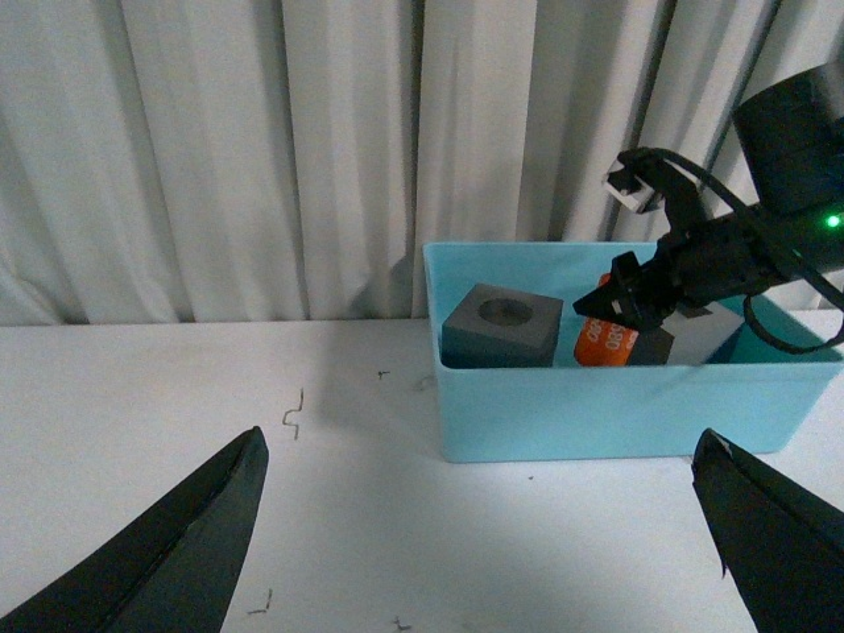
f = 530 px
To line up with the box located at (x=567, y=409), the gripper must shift right.
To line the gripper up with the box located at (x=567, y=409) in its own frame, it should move 10.3cm right and 18.7cm down.
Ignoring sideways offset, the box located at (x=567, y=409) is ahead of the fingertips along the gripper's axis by 23.7cm.
